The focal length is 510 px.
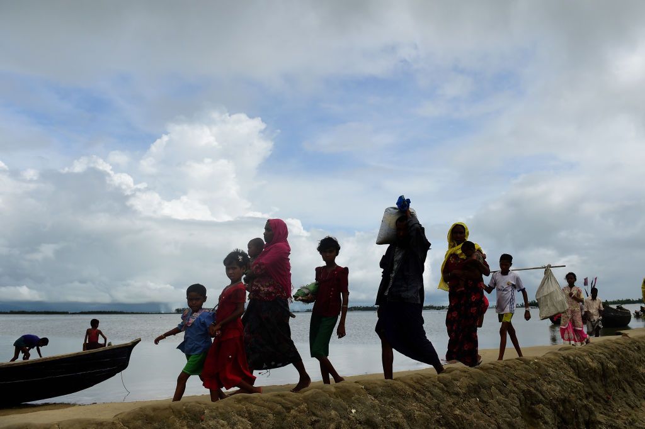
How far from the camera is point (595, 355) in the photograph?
24.1ft

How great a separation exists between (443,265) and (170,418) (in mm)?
3880

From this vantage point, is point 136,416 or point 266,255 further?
point 266,255

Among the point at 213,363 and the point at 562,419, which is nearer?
the point at 213,363

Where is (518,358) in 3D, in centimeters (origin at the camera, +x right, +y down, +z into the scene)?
(227, 167, 591)

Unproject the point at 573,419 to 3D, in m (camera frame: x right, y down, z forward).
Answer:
(2.88, 2.35, 5.84)

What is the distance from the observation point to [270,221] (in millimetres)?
5355

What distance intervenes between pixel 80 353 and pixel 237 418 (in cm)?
637

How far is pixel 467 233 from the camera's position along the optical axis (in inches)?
247

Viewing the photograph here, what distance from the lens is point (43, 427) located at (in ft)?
10.5

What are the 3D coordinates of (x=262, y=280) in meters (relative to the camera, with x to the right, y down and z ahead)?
(-0.61, 0.67, 5.18)

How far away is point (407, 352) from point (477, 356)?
59.5 inches

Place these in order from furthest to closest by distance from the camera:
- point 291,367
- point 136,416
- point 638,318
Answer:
point 638,318, point 291,367, point 136,416

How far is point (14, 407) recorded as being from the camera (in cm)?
887

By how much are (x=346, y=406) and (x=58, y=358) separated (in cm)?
658

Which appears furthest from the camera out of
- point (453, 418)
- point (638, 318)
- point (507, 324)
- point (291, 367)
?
point (638, 318)

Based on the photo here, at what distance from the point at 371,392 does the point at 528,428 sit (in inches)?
81.1

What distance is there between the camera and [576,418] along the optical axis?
5875 millimetres

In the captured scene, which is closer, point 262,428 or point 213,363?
point 262,428

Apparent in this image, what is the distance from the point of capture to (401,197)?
4969 millimetres

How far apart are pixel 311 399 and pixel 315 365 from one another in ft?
33.5

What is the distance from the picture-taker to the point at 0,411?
8641 millimetres

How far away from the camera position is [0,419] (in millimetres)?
4668
